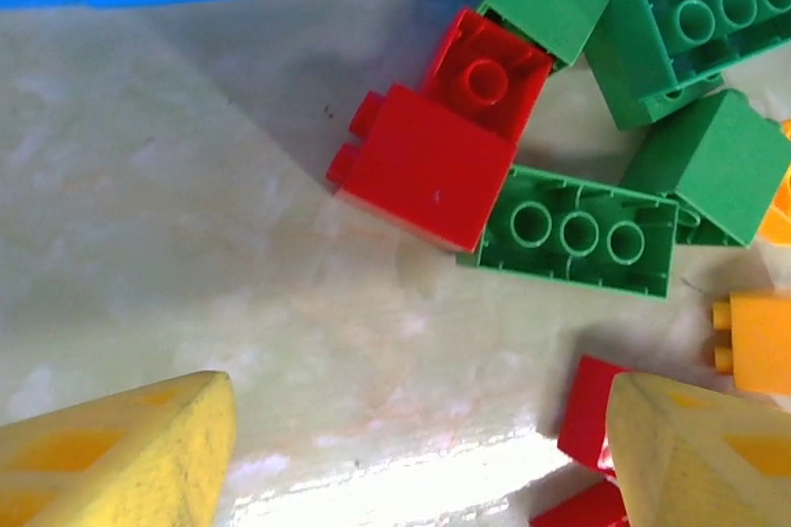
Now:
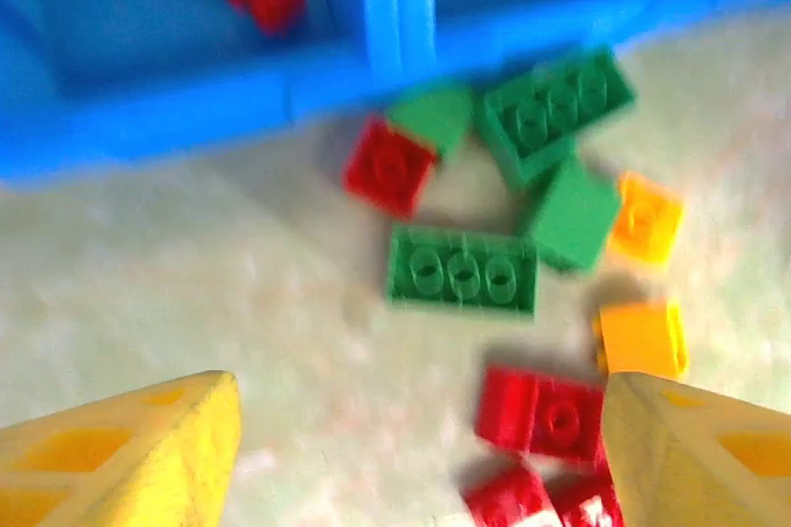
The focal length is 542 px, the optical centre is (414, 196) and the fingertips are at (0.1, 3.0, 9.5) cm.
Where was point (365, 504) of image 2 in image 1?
[404, 523]
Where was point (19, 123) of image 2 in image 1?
out of view
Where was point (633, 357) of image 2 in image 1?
[772, 362]
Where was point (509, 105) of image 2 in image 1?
[667, 1]
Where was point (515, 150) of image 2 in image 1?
[670, 67]
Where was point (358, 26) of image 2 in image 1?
out of view
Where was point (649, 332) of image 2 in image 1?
out of view
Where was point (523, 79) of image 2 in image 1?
out of view
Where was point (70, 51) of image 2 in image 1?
out of view
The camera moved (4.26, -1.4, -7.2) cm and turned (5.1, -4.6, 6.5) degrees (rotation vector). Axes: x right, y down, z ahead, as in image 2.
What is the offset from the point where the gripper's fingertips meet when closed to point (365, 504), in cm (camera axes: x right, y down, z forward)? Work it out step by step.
Match in image 1: (404, 523)
Lens distortion: small
With the camera's turn undone = (404, 523) rotated by (-5.1, 4.6, -6.5) degrees = (491, 591)
Shift in x = 491 - 365 = 126 px
Pixels from centre = 491 - 414 = 77 px
Depth = (focal length * move right - pixels from centre * move ahead) / shift = (542 * 4.26 - 77 * (-7.2)) / 126 = (2308.92 - (-554.4)) / 126 = 2863.32 / 126 = 22.7 cm
Right of the camera = (x - centre x) * depth / focal length = (365 - 414) * 22.7 / 542 = -2.1 cm
Down from the camera = (y - centre y) * depth / focal length = (504 - 196) * 22.7 / 542 = 12.9 cm
From the fingertips = (right, down, depth) - fingertips = (-2.1, 12.9, 22.7) - (0.1, 3.0, 9.5) = (-2.2, 9.9, 13.2) cm
Between the fingers? no
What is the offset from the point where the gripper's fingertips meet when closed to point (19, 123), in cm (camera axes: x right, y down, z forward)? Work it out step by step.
Match in image 1: out of view, so can't triangulate
Depth by eye ~ 17.9 cm
Right of the camera ~ -13.2 cm
Down from the camera ~ -2.4 cm
From the fingertips = (right, down, depth) - fingertips = (-13.2, -2.4, 17.9) - (0.1, 3.0, 9.5) = (-13.3, -5.4, 8.4) cm
Between the fingers? no
